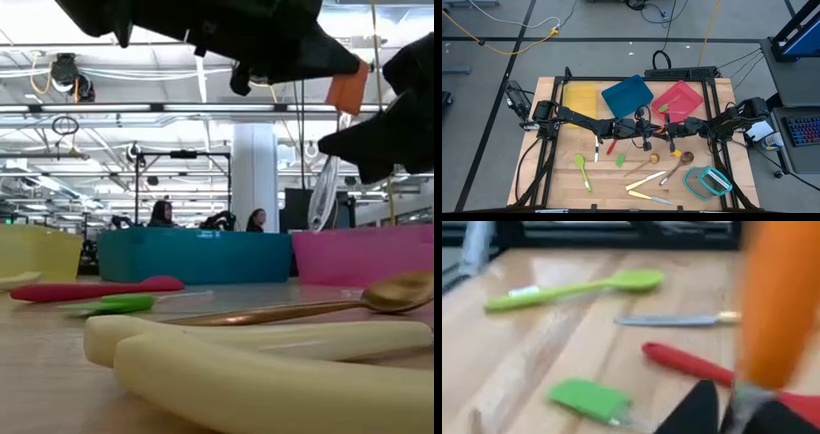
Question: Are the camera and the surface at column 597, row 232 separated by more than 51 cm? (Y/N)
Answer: Y

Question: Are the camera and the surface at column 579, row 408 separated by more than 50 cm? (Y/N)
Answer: N

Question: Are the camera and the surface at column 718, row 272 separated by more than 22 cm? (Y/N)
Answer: Y

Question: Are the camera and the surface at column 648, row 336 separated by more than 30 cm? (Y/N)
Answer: Y

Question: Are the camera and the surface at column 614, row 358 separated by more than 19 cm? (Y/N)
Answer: Y

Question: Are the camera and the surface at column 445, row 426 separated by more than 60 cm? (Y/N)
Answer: N

